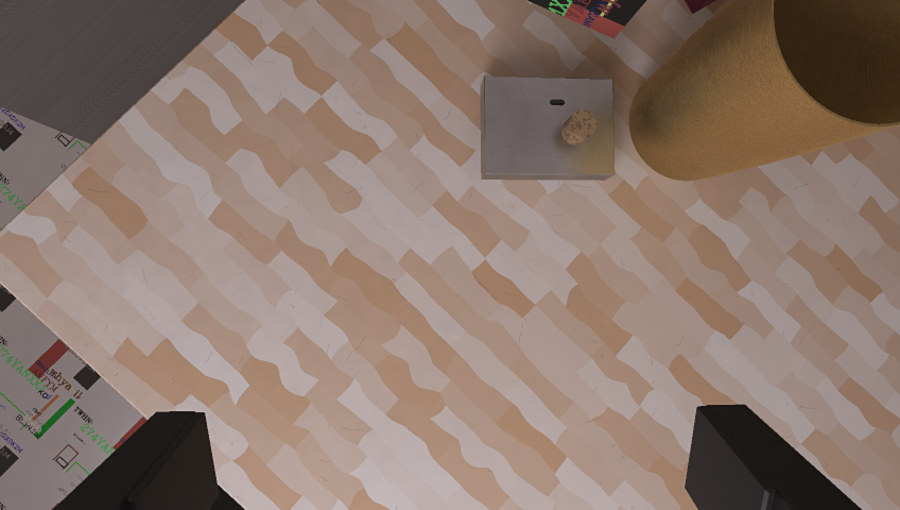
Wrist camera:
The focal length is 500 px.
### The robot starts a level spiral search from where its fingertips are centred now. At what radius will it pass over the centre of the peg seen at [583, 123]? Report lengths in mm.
166 millimetres.

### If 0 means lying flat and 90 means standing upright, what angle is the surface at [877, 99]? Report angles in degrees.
90°.

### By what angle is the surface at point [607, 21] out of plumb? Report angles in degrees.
0°.

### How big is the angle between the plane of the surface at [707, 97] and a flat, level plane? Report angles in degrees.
89°.

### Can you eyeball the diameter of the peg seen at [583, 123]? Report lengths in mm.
18 millimetres.

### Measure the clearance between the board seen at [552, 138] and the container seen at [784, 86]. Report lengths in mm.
18 millimetres.

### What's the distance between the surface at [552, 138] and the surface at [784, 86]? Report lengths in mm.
144 millimetres.

